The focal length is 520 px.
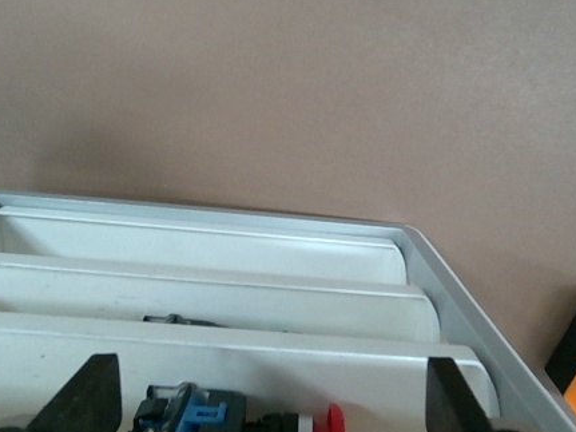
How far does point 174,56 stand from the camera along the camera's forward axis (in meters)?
0.318

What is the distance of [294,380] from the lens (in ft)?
0.667

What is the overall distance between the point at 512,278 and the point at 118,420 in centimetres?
28.8

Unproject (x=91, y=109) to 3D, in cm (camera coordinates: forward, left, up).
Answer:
(33.0, 12.4, 6.8)

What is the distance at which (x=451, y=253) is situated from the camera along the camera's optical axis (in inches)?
13.83

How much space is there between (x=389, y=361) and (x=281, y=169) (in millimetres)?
168

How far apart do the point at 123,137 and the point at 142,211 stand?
1.98 inches

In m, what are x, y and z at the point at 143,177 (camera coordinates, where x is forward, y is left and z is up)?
(0.342, 0.094, 0.026)

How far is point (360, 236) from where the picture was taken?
13.23 inches

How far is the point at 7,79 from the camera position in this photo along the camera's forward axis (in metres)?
0.326

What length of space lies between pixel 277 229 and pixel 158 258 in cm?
7.7

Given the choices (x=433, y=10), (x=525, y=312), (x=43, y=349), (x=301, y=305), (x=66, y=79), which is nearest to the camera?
(x=43, y=349)

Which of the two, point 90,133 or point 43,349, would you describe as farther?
point 90,133

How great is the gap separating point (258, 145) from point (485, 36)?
0.513ft

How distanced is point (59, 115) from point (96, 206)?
0.063 metres

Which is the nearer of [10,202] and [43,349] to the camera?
[43,349]

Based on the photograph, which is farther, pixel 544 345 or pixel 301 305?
pixel 544 345

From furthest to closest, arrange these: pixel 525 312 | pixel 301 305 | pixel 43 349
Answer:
1. pixel 525 312
2. pixel 301 305
3. pixel 43 349

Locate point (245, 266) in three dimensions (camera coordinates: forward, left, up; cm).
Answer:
(33.0, 2.7, -3.2)

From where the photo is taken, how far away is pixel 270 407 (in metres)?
0.209

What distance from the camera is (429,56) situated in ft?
1.026

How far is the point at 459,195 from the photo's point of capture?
33.9 cm

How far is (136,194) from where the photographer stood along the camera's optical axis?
1.134ft
